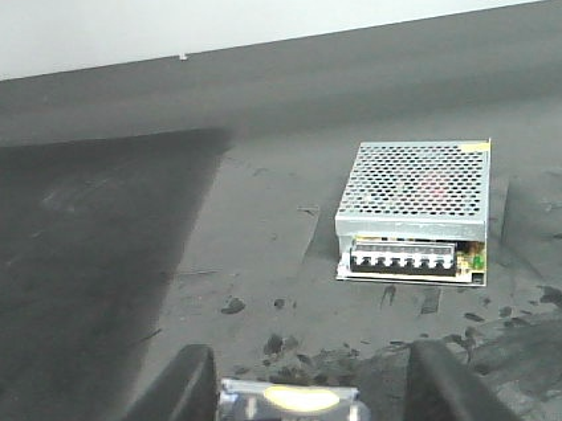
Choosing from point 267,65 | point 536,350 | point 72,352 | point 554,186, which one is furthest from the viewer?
point 267,65

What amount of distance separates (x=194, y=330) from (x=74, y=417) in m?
0.085

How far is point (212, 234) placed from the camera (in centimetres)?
50.8

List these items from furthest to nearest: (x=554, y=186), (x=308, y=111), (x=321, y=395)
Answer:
(x=308, y=111), (x=554, y=186), (x=321, y=395)

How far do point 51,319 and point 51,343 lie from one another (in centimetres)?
2.5

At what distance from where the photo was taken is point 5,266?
518mm

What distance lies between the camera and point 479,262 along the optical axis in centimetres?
41.3

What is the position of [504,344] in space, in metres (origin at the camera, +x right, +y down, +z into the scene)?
(0.126, 0.076, 0.365)

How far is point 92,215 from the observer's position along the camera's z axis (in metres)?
0.564

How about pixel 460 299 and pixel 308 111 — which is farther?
pixel 308 111

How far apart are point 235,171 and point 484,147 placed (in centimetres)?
22.1

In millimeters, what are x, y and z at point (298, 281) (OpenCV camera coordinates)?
(12, 48, 443)

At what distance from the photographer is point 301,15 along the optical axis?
0.857m

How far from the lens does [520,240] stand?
0.441 meters

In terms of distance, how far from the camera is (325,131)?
628 millimetres

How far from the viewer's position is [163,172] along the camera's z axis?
611 mm

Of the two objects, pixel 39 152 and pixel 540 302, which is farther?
pixel 39 152

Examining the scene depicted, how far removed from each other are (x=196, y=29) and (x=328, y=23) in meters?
0.171

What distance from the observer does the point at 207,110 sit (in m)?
0.716

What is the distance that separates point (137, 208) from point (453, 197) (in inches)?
10.70

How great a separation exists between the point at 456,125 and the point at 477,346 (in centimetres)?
28.1

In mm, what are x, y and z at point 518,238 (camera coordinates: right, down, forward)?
(163, 20, 443)

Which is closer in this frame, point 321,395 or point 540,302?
point 321,395
